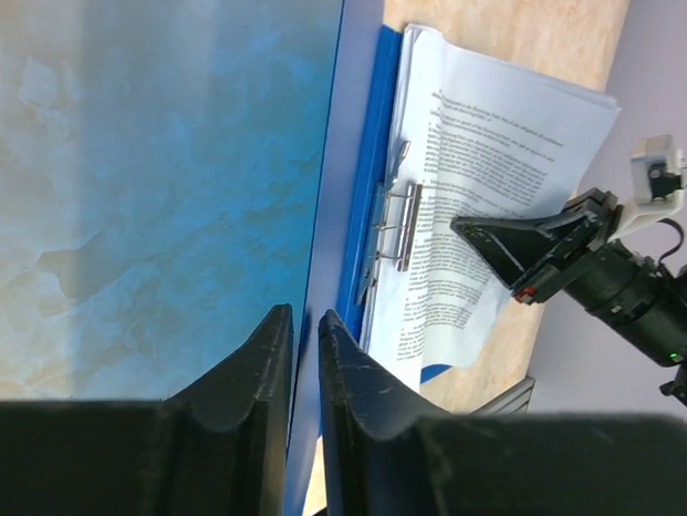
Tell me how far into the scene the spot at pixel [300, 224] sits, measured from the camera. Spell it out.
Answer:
thirty-one centimetres
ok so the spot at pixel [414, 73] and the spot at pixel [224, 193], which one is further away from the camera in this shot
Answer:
the spot at pixel [414, 73]
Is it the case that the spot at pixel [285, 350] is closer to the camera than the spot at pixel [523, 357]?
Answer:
yes
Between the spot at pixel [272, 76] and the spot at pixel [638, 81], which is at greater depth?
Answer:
the spot at pixel [638, 81]
